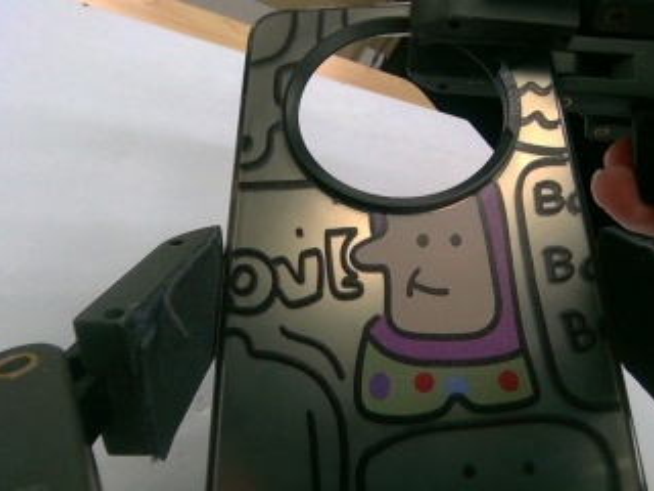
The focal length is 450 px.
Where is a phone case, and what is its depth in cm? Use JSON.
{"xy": [419, 375], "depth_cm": 8.2}
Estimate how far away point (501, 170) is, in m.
0.10
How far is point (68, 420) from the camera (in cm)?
5.1
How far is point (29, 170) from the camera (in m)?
0.17
